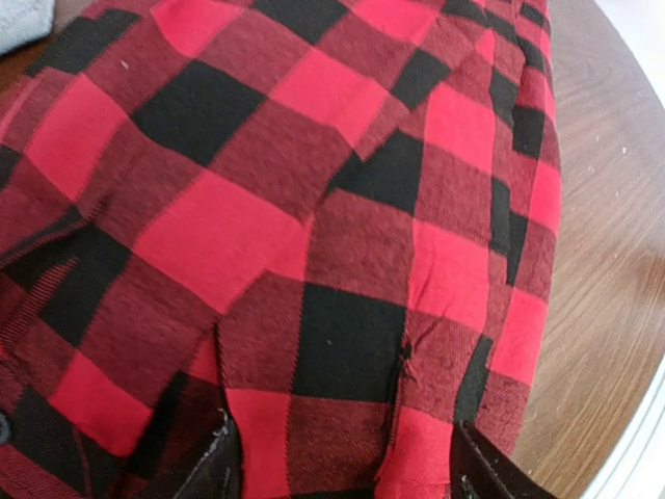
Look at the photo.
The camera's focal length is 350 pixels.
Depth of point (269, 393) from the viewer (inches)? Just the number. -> 4.1
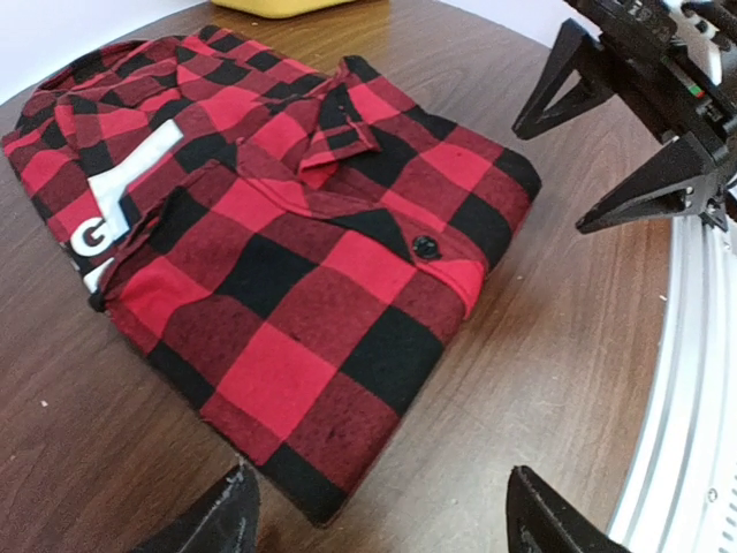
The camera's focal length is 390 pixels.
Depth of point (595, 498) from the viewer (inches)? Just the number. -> 6.5
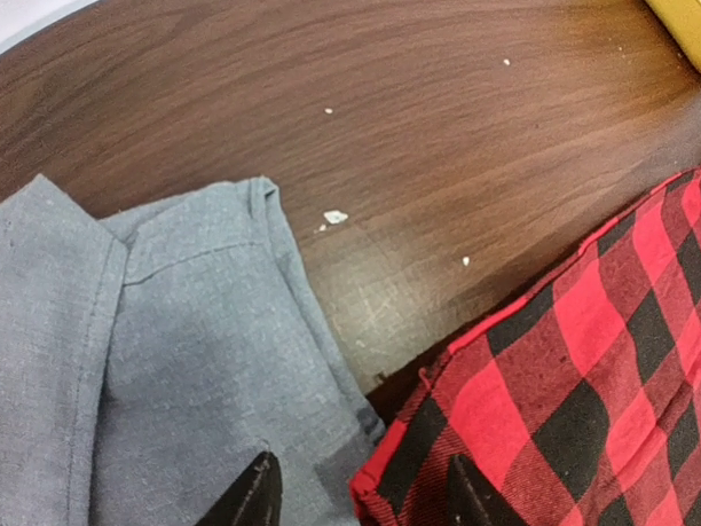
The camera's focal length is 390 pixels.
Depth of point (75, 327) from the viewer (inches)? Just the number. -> 3.4
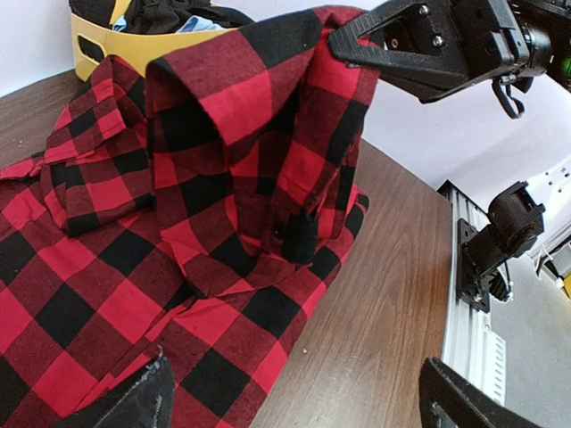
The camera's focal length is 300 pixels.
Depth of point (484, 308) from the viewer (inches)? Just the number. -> 14.5
